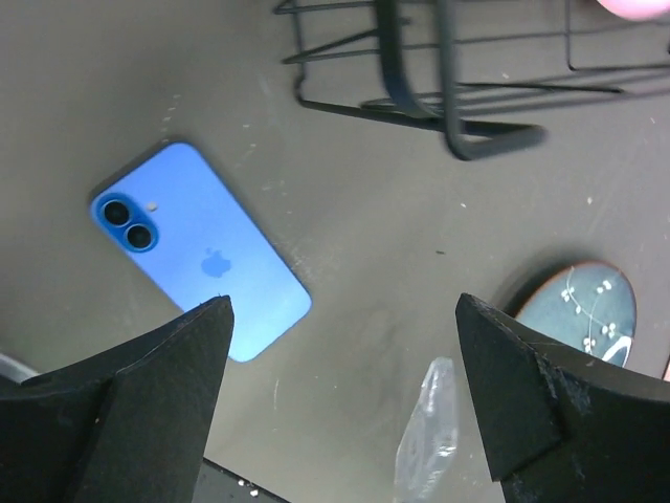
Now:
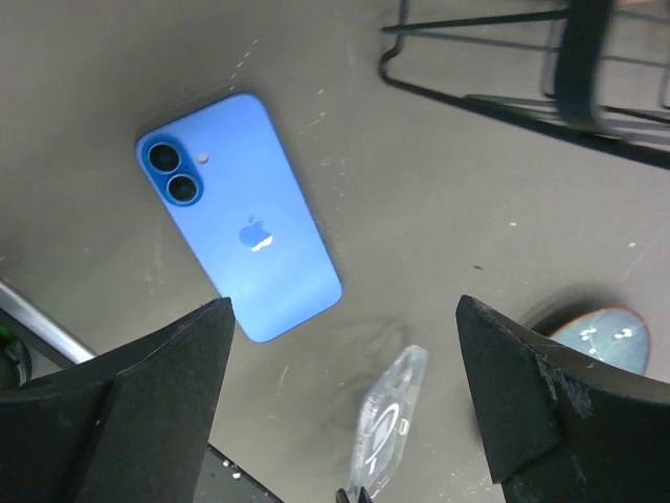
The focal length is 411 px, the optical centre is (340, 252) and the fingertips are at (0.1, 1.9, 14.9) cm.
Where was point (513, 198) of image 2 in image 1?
[455, 182]
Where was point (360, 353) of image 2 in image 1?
[346, 354]
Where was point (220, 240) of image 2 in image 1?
[184, 274]
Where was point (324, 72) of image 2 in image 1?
[245, 109]
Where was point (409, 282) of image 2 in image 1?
[376, 278]
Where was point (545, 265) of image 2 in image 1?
[507, 237]
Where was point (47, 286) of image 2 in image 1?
[38, 347]
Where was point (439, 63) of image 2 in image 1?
[344, 78]
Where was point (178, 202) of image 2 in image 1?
[138, 249]
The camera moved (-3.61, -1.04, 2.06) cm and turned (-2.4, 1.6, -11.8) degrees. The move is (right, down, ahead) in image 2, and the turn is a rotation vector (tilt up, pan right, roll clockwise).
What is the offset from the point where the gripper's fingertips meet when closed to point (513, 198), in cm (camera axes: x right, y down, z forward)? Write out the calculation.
In image 1: (455, 182)
Lens distortion: small
Corrected for the turn = (455, 182) rotated by (2.4, -1.6, 11.8) degrees = (457, 189)
Shift in x = 457 - 513 = -56 px
Pixels from centre = 457 - 340 = 117 px
Depth = (focal length × move right - pixels from centre × move ahead) / shift = (411 × (-3.61) - 117 × 2.06) / (-56) = (-1483.71 - 241.02) / (-56) = -1724.73 / (-56) = 30.8 cm
Right of the camera = (x - centre x) × depth / focal length = (513 - 340) × 30.8 / 411 = 13.0 cm
Down from the camera = (y - centre y) × depth / focal length = (198 - 252) × 30.8 / 411 = -4.0 cm
Offset = (right, down, depth) - fingertips = (13.0, -4.0, 30.8) - (0.1, 1.9, 14.9) = (12.9, -5.9, 15.9) cm
Between the fingers? no
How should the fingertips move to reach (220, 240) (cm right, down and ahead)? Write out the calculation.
In image 1: (184, 274)
Lens distortion: small
Corrected for the turn = (184, 274) rotated by (2.4, -1.6, 11.8) degrees = (171, 223)
Shift in x = 171 - 220 = -49 px
Pixels from centre = 171 - 340 = -169 px
Depth = (focal length × move right - pixels from centre × move ahead) / shift = (411 × (-3.61) - (-169) × 2.06) / (-49) = (-1483.71 - (-348.14)) / (-49) = -1135.57 / (-49) = 23.2 cm
Right of the camera = (x - centre x) × depth / focal length = (220 - 340) × 23.2 / 411 = -6.8 cm
Down from the camera = (y - centre y) × depth / focal length = (240 - 252) × 23.2 / 411 = -0.7 cm
Offset = (right, down, depth) - fingertips = (-6.8, -0.7, 23.2) - (0.1, 1.9, 14.9) = (-6.9, -2.6, 8.3) cm
Between the fingers? no
